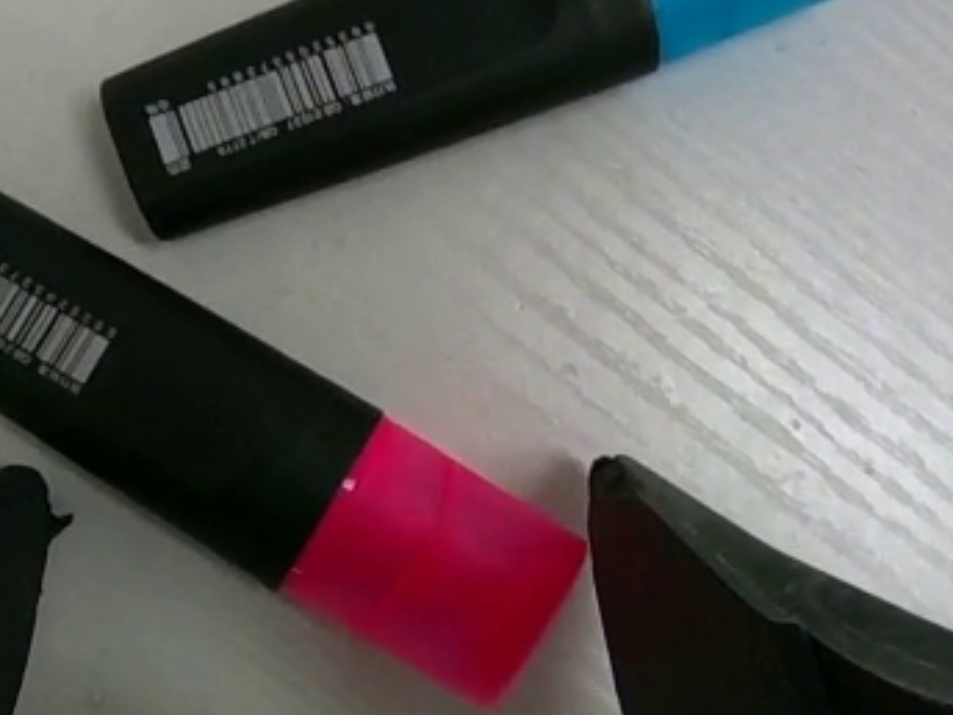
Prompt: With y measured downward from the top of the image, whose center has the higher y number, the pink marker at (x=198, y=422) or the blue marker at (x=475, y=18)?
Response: the pink marker

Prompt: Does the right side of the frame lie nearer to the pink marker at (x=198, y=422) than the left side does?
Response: no

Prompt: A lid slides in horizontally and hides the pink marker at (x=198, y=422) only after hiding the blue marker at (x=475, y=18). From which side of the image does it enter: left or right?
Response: right

